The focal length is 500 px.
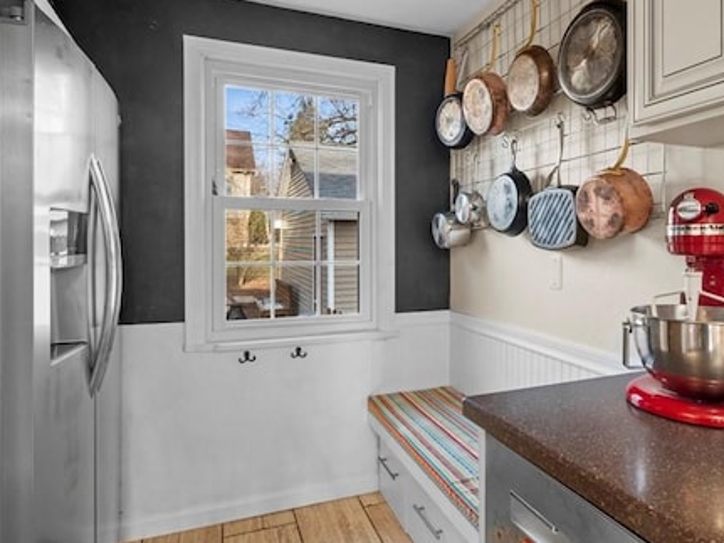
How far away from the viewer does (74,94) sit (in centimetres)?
147

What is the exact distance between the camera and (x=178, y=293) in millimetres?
2365

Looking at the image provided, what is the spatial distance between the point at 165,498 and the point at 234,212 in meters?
1.33

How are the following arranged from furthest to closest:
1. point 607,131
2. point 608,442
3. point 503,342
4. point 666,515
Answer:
point 503,342
point 607,131
point 608,442
point 666,515

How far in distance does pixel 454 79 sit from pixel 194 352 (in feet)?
5.90

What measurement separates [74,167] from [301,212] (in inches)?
47.6

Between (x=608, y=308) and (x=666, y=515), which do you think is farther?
(x=608, y=308)

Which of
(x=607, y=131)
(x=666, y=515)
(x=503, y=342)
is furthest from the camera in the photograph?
(x=503, y=342)

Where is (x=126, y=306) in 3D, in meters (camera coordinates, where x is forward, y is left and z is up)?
(2.29, 1.01, -0.15)

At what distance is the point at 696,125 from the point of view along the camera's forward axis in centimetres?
104

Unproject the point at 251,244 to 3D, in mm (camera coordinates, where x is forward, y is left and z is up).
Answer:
(2518, 533, 138)

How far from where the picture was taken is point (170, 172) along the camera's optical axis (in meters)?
2.32

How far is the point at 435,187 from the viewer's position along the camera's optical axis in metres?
2.70

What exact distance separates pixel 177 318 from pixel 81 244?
0.87 m

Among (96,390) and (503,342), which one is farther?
(503,342)

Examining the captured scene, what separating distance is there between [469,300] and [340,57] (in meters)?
1.40

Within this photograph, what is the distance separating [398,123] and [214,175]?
3.18ft

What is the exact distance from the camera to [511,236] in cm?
212

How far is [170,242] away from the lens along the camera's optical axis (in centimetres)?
234

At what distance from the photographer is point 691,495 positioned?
2.17ft

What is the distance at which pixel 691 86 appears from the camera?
968 millimetres

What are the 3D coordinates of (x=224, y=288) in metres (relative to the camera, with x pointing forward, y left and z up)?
(2.46, 0.64, -0.07)

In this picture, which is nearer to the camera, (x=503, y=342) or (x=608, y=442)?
(x=608, y=442)
